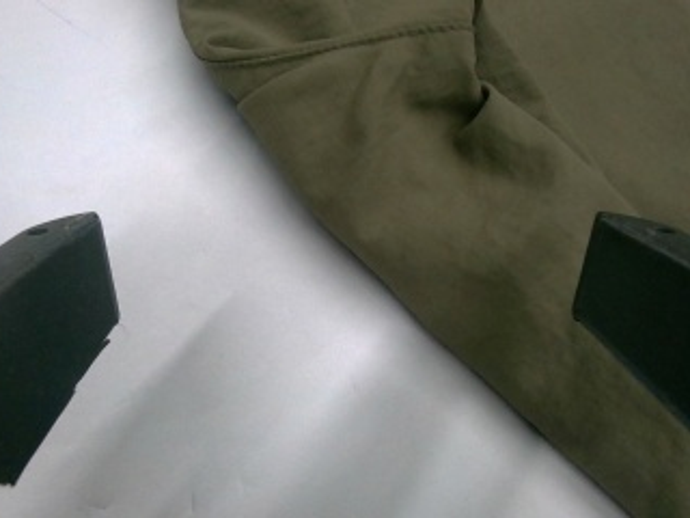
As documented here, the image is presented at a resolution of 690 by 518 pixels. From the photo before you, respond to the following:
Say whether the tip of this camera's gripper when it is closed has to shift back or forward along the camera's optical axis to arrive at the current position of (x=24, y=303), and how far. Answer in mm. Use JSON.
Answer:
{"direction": "back", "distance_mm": 49}

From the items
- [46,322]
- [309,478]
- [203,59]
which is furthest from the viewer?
[203,59]

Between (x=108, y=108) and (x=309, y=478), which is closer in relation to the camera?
(x=309, y=478)

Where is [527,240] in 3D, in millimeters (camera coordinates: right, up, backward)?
(39, 4, -103)

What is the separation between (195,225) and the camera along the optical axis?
0.129 m

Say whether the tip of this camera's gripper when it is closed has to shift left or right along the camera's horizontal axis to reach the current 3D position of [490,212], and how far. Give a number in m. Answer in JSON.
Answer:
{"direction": "right", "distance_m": 0.038}

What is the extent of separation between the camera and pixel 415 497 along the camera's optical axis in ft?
0.359

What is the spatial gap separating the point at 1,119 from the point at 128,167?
1.60 inches

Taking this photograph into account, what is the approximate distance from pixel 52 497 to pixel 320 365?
64 millimetres

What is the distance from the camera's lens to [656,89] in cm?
17.2

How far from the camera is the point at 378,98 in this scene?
12.3 cm

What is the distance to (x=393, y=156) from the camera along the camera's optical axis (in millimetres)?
124

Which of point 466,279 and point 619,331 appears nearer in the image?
point 619,331

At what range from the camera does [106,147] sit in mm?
135

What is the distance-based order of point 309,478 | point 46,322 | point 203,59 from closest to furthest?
point 46,322, point 309,478, point 203,59

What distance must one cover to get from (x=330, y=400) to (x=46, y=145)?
10.8 cm

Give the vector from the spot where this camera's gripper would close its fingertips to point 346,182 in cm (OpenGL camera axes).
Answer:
(0.1, 1.6, -1.7)

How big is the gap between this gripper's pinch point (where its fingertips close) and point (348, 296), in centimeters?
2.6

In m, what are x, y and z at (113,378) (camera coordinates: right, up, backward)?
(-0.055, -0.028, -0.108)

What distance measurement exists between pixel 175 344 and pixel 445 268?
2.74 inches

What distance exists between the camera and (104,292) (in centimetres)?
7.7

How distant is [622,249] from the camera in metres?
0.076

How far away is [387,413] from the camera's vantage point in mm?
117

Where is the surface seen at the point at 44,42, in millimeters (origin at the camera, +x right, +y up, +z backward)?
(-99, 71, -148)

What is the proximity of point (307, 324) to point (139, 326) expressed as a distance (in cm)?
4.2

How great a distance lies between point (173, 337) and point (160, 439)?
24 millimetres

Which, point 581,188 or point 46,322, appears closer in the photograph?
point 46,322
